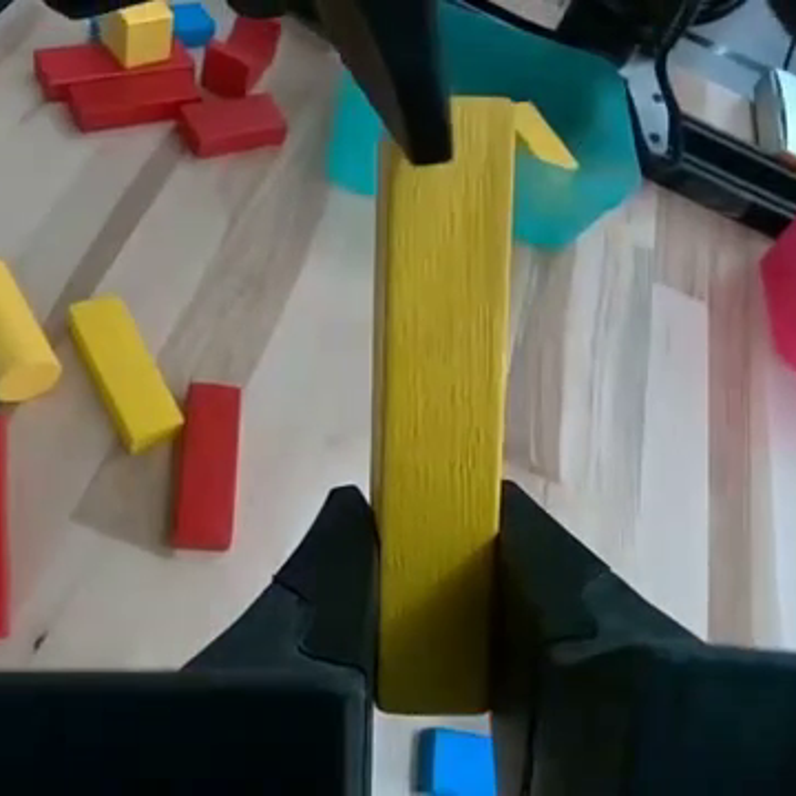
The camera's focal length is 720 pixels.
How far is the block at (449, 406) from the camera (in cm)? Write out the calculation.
Actual span ≈ 1.5 cm
Edge pixels: (375, 401), (505, 410)
Span in the image = sqrt((505 - 375)^2 + (410 - 401)^2) = 130 px
Distance = focal length * actual span / span in the image = 720 * 1.5 / 130 = 8.3 cm
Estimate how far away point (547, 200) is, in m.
0.43
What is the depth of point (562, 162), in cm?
46.5
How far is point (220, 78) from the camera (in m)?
0.44
